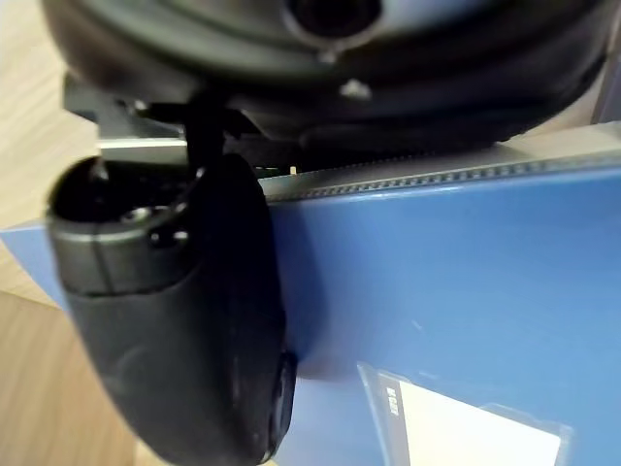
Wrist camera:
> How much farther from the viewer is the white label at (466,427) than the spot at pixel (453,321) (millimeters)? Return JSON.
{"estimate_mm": 22}
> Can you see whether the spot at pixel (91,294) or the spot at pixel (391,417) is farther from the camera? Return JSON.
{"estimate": "spot at pixel (391,417)"}
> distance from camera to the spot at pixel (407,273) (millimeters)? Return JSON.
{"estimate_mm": 67}
